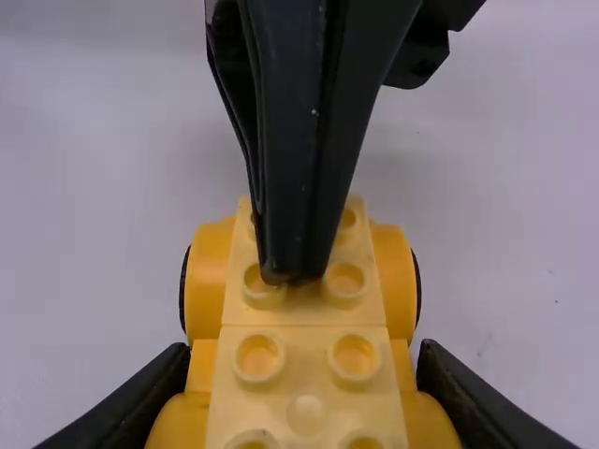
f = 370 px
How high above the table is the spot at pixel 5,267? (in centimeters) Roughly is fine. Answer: 0 cm
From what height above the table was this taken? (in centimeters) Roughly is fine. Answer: 11 cm
